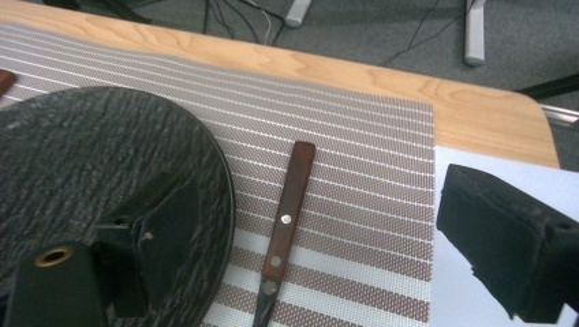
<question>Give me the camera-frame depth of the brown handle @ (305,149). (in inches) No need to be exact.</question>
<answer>8</answer>
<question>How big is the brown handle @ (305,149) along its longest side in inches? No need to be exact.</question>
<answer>4</answer>
